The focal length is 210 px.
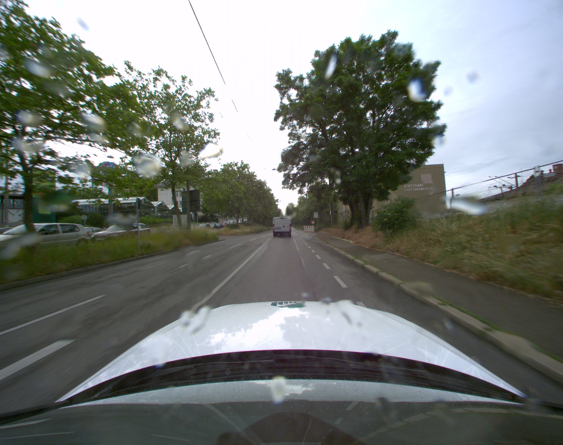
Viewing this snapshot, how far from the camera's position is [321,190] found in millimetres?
21988

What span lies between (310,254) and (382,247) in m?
3.38

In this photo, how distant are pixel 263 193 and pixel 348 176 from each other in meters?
27.5

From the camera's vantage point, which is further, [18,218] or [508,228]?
[18,218]

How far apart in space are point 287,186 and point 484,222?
15.3m

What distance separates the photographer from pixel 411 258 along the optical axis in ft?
23.7

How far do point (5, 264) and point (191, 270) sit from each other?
552 centimetres

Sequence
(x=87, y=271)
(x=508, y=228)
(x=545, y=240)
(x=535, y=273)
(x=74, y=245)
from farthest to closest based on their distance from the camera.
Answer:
(x=74, y=245), (x=87, y=271), (x=508, y=228), (x=545, y=240), (x=535, y=273)

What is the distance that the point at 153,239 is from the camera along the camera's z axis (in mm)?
13532

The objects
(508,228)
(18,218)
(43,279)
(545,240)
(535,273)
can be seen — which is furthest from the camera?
(18,218)

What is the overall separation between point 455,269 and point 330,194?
18029 mm

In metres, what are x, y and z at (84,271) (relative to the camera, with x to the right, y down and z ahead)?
(-7.56, 1.85, 7.91)

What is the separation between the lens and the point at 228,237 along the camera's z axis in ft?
88.6

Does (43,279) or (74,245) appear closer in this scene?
(43,279)

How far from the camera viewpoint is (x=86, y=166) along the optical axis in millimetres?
8385

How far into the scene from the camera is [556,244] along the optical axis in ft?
14.8

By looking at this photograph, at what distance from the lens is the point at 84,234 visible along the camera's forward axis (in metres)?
11.0

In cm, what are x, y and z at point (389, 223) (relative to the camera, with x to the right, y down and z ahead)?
(494, 12, 995)

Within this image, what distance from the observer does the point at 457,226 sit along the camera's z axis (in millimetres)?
7016

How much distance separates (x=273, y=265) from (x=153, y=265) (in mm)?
5099

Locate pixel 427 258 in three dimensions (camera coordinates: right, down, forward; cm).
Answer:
(449, 118, 667)

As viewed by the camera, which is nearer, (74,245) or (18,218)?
(74,245)

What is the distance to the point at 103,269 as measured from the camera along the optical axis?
8.35 meters
